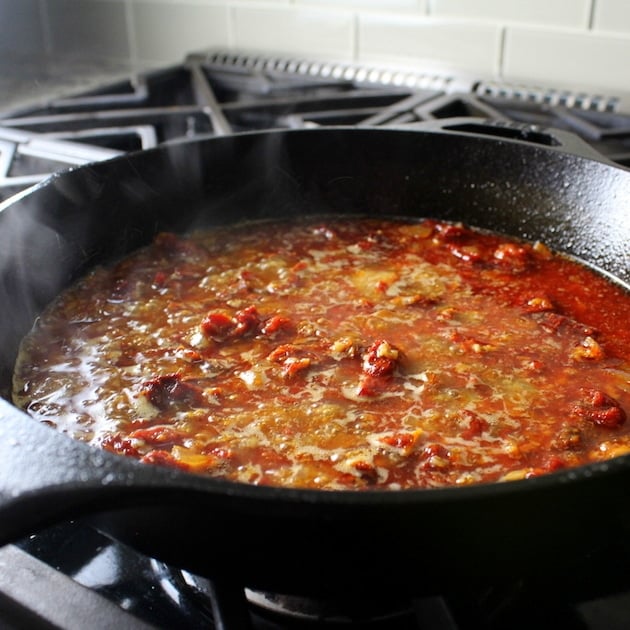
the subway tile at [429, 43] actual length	15cm
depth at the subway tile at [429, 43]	119cm
